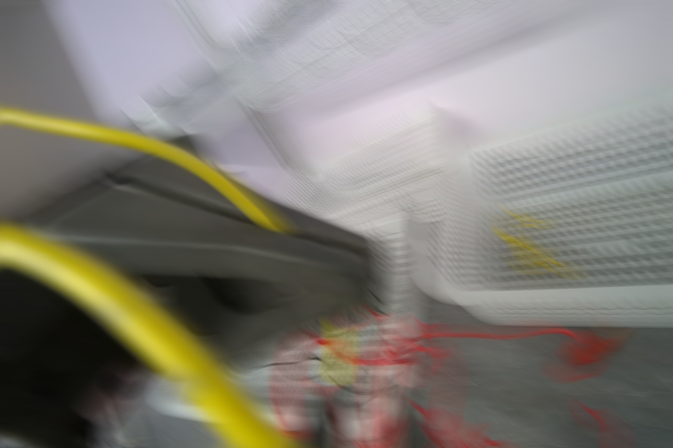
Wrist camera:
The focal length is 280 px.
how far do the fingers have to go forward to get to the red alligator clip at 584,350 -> 13.7 cm.
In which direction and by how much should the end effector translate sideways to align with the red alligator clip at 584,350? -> Right by 21.8 cm.
